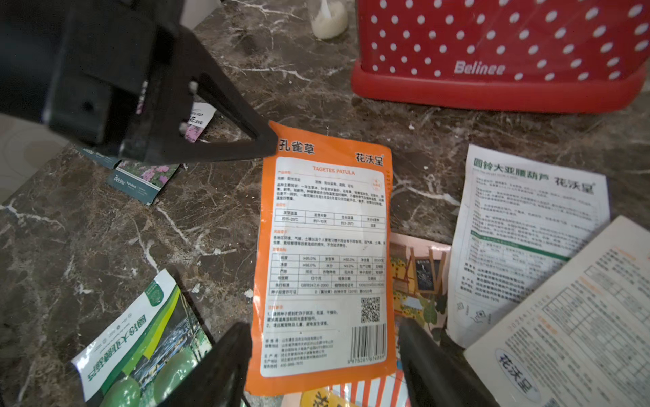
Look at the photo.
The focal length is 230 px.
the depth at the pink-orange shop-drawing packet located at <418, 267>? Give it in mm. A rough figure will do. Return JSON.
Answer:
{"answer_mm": 199}
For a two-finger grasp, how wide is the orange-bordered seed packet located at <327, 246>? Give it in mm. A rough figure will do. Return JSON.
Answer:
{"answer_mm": 102}
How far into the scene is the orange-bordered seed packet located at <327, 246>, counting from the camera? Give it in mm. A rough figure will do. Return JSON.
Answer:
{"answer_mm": 166}
